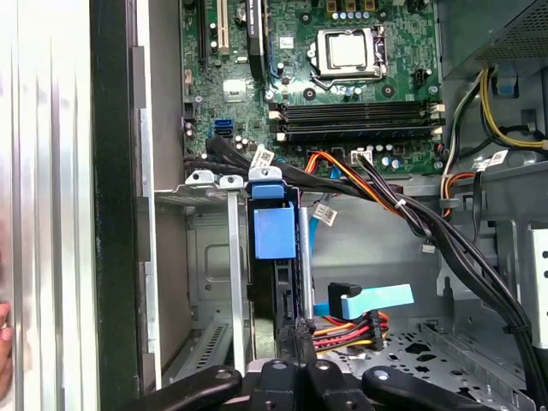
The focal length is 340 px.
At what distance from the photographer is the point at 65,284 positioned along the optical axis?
0.33 meters

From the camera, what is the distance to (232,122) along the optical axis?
1.026ft

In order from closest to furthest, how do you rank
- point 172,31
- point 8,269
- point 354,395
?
point 354,395 → point 172,31 → point 8,269

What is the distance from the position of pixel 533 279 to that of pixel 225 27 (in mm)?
304

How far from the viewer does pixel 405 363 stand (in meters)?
0.26

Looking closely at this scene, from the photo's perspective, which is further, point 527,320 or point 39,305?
point 39,305

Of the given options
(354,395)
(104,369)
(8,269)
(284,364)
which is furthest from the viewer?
(8,269)

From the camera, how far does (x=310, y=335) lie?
0.16 meters

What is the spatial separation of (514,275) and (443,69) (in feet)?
0.67

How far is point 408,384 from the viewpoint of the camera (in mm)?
102

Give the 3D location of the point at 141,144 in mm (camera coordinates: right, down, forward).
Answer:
(-66, -32, 167)

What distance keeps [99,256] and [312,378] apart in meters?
0.11

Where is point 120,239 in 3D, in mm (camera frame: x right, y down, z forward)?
(-73, 14, 159)

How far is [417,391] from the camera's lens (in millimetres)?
98

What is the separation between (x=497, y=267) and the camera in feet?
1.05

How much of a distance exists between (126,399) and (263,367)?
0.276ft

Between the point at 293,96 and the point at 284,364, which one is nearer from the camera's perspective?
the point at 284,364

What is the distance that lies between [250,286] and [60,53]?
1.080 feet

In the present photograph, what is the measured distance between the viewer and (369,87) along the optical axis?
32.1 cm

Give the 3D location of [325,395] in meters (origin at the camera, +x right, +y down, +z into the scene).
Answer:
(0.014, 0.051, 0.093)

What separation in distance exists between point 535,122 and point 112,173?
0.38 m

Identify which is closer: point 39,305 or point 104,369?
point 104,369

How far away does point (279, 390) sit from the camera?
97 millimetres
